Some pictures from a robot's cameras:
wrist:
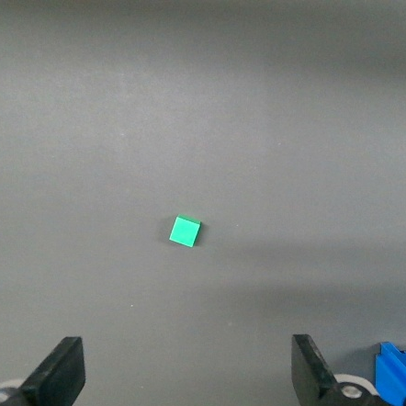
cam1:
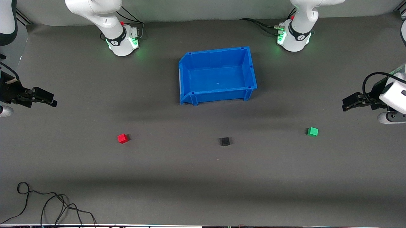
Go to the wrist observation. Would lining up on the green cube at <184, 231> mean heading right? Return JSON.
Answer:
{"answer": false}
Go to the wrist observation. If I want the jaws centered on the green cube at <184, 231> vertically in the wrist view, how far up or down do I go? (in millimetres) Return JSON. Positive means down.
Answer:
{"down_mm": -20}
